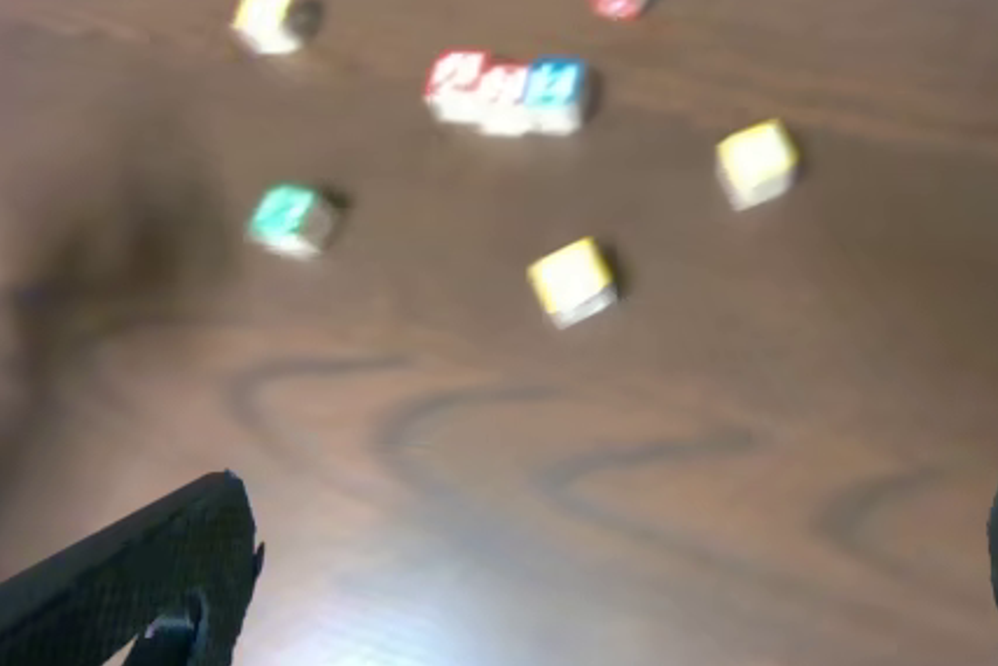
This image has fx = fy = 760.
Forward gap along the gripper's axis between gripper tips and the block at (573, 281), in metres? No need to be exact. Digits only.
0.28
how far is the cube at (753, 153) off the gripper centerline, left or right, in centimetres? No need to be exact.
right by 8
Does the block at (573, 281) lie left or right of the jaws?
left
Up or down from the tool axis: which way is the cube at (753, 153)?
down
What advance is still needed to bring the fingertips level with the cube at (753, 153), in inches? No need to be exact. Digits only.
13
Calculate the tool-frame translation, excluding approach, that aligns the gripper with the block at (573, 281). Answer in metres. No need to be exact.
left by 0.02, down by 0.11
